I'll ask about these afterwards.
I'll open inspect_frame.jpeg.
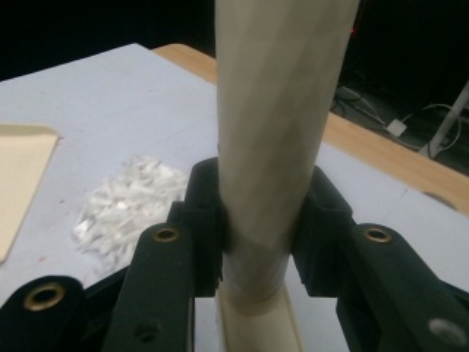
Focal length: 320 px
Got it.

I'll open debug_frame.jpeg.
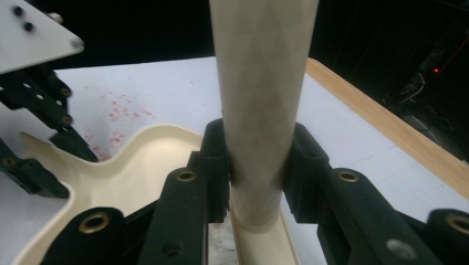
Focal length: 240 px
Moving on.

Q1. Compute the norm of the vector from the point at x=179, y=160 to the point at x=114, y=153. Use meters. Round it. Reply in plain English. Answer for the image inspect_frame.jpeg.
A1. I'd say 0.07 m.

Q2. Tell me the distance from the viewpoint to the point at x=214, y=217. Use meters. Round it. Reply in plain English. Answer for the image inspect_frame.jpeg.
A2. It's roughly 0.08 m from the lens.

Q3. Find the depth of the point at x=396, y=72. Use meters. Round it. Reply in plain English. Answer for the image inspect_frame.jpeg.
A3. I'd estimate 1.65 m.

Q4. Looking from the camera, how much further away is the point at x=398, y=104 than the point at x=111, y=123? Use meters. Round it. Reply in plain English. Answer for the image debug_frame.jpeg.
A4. by 1.30 m

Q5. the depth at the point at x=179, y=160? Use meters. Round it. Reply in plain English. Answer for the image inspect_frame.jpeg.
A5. Somewhere near 0.35 m.

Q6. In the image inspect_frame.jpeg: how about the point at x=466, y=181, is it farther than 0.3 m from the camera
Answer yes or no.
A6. Yes

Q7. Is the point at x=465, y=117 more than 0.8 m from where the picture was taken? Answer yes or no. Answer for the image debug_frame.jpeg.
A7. Yes

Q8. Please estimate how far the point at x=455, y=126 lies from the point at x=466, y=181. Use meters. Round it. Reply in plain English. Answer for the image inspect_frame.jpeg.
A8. roughly 1.29 m

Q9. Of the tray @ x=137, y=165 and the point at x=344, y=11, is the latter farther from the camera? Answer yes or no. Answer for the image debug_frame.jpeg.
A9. Yes

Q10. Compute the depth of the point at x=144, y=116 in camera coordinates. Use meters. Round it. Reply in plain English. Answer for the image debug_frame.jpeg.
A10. Roughly 0.28 m.

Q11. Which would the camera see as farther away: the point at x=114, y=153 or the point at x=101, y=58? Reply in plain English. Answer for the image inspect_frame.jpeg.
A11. Farther: the point at x=101, y=58

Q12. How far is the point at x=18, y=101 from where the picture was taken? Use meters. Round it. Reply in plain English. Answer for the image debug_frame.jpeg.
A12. 0.16 m, roughly.

